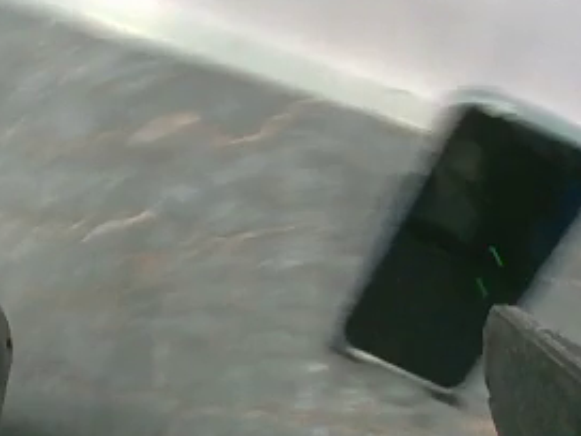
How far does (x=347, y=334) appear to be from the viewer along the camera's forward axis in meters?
0.41

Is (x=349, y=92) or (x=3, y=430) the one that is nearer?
(x=3, y=430)

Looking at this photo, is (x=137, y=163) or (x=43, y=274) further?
(x=137, y=163)

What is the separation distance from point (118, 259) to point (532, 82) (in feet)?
0.86

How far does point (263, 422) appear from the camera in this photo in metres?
0.42

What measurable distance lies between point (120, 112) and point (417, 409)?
0.23 metres

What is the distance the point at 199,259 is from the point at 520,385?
0.33 meters

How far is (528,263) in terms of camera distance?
36.0cm

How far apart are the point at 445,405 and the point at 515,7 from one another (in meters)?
0.22

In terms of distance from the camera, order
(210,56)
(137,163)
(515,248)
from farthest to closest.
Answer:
(210,56) > (137,163) > (515,248)

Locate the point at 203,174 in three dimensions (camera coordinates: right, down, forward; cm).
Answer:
(-4.9, -2.5, 47.1)

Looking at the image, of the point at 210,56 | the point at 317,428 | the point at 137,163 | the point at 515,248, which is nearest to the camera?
the point at 515,248

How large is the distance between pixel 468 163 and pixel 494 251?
0.04 m

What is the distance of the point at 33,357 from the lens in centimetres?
41.0

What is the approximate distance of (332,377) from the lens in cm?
43.2

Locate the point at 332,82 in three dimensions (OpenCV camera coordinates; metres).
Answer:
(0.026, -0.085, 0.527)

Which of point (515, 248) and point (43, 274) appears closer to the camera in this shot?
point (515, 248)

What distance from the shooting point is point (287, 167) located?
1.582 ft

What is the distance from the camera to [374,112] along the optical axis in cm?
51.3

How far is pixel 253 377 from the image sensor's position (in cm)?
42.5

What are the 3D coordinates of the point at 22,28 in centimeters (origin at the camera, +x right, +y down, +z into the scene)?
(-16.2, -11.4, 49.5)

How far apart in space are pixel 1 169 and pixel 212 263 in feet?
0.42

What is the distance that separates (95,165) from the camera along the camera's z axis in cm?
46.3
